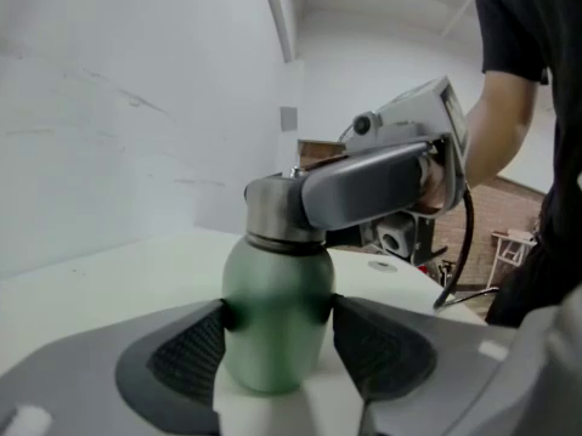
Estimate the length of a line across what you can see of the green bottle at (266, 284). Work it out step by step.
Physical size ≈ 5.4 cm
Opposite edges: (222, 284), (333, 284)
Size in pixels = 333 - 222 = 111 px
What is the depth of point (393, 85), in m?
1.330
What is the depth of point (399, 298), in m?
0.220
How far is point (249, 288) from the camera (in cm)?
7.7
